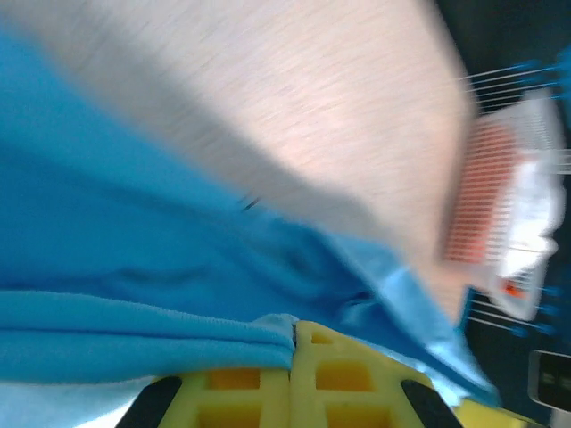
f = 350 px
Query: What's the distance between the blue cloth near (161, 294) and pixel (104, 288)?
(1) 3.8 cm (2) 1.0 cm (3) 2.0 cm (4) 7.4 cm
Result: 1
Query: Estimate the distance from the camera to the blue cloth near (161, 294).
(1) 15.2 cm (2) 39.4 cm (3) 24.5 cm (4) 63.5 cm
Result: 3
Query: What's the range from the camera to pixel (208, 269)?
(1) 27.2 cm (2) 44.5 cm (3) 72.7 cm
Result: 1
